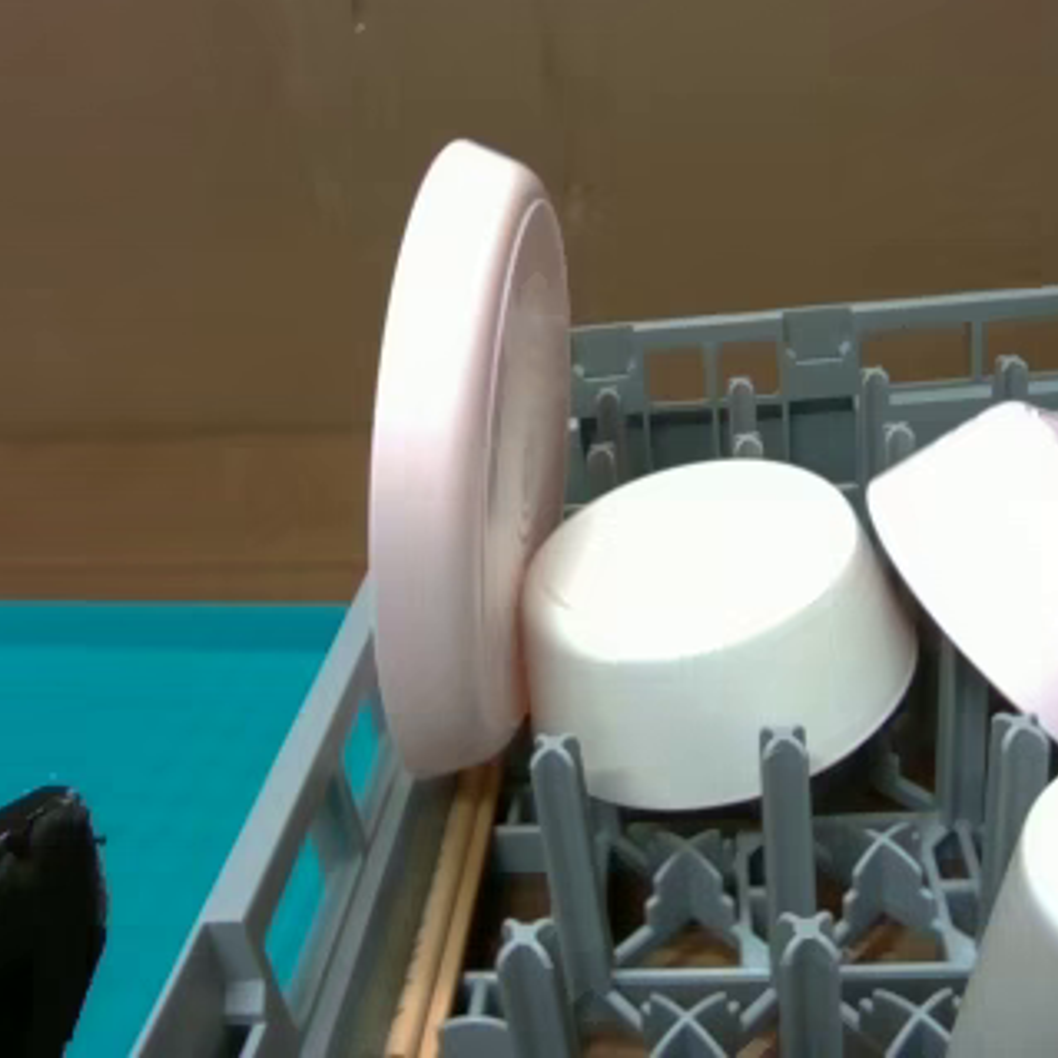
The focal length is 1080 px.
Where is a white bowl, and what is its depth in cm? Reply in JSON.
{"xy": [718, 628], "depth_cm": 27.1}
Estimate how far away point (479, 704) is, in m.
0.259
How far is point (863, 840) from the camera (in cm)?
29.4
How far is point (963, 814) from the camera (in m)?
0.311
